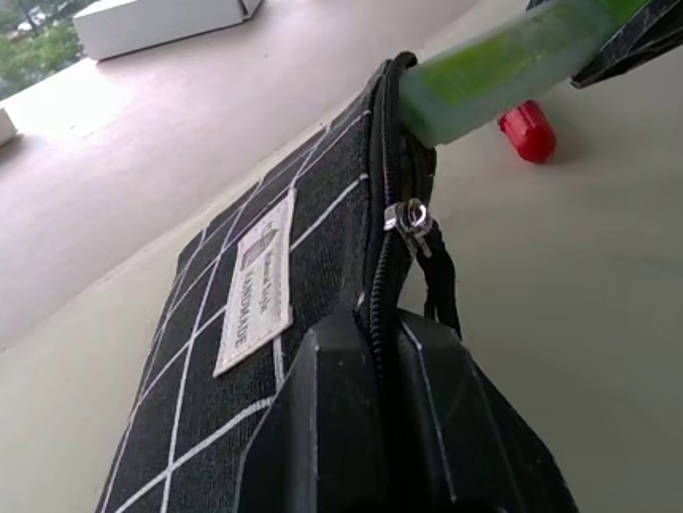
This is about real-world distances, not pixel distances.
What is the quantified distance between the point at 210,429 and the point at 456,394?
0.070 meters

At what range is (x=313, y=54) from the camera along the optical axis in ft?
1.335

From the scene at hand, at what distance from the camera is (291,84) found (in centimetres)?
37.2

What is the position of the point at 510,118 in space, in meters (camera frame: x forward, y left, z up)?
(0.238, -0.063, 0.051)

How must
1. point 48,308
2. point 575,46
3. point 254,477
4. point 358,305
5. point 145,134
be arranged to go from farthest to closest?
point 145,134, point 48,308, point 575,46, point 358,305, point 254,477

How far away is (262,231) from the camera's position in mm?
167

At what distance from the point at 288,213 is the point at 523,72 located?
0.268 feet

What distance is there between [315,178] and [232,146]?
17.8 centimetres

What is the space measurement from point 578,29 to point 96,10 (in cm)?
44.0

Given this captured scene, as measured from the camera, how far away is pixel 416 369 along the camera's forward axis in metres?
0.075

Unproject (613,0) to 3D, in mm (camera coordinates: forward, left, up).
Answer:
(209, -88, 82)

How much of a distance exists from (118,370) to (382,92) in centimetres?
12.3

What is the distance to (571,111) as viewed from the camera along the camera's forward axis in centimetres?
26.6

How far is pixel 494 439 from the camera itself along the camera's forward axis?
2.60 inches

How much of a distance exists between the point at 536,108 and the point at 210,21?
35.8 cm

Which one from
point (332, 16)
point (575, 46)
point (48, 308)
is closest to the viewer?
point (575, 46)

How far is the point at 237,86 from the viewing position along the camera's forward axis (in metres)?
0.396

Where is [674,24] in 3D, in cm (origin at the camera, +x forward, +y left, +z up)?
(19.4, -10.0, 7.0)

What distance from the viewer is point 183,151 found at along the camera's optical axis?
1.096ft

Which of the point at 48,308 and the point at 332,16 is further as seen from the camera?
the point at 332,16

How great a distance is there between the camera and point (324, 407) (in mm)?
66

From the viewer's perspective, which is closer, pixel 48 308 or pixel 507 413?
pixel 507 413

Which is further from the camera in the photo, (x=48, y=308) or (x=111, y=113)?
(x=111, y=113)
